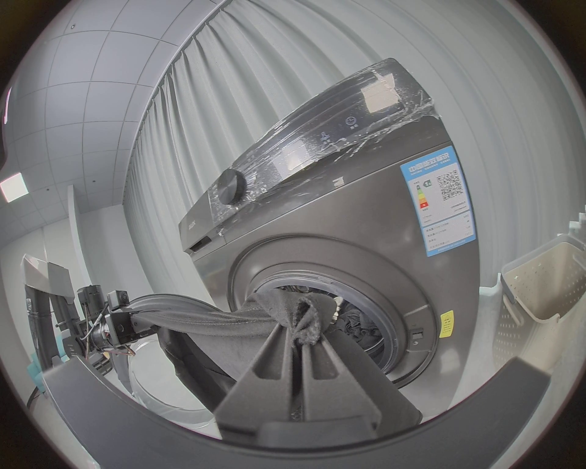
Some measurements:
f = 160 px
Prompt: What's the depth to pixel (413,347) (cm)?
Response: 19.6

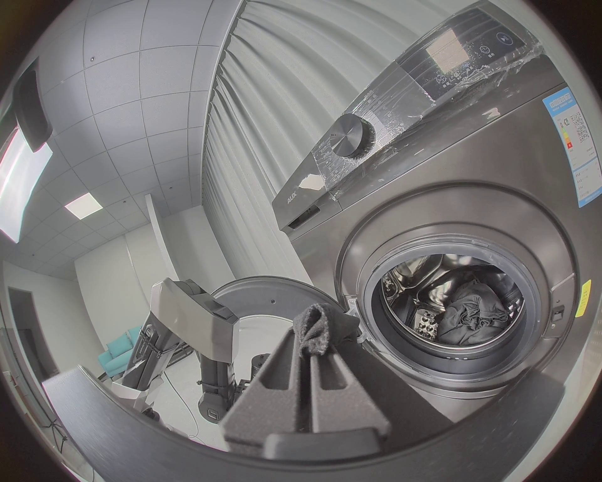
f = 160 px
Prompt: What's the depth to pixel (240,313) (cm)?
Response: 35.3

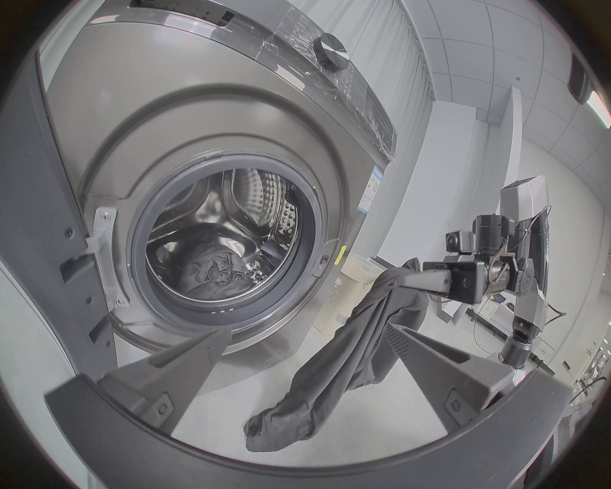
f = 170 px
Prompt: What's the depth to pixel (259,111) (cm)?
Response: 16.3

